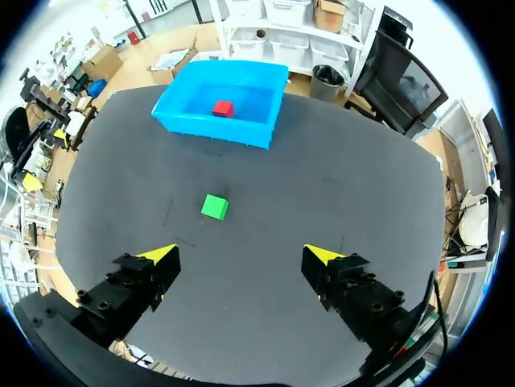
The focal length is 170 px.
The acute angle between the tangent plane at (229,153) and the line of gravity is 90°.
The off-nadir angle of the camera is 14°.
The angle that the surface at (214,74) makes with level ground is 86°.
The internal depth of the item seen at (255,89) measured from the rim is 3 in.
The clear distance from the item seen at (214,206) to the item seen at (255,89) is 4 in.
